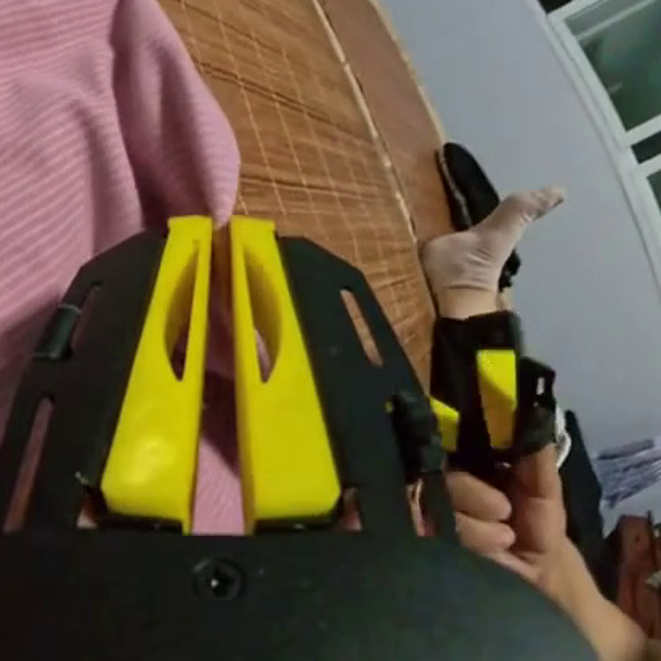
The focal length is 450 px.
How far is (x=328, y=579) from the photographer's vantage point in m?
0.056

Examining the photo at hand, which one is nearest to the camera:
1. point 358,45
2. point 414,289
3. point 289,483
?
point 289,483

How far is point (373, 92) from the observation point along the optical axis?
0.744 metres

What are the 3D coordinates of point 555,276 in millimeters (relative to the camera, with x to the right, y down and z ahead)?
(1036, -199, 1980)

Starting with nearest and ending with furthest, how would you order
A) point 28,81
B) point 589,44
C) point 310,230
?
1. point 28,81
2. point 310,230
3. point 589,44

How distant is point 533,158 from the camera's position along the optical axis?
6.339 ft

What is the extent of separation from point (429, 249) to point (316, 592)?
2.201ft

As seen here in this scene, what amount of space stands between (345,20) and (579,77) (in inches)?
63.70

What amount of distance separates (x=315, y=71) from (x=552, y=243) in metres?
1.770

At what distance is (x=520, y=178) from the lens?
196.9 centimetres

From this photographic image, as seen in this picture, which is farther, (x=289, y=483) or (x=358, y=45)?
(x=358, y=45)

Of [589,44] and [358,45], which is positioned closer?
[358,45]

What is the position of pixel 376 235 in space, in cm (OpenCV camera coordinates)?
(5.7, -11.2, 54.0)

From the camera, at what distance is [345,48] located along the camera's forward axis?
0.697 m

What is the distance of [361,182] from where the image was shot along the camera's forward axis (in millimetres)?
551

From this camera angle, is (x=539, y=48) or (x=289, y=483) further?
(x=539, y=48)

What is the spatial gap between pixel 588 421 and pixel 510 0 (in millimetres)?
2008

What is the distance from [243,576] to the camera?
5.5 centimetres

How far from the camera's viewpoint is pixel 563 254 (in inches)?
76.95

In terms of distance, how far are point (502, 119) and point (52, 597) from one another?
2315mm

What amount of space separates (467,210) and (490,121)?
4.210ft

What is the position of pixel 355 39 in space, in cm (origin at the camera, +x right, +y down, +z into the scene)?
(7.5, -56.7, 78.7)

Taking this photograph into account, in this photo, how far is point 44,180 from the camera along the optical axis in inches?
6.28
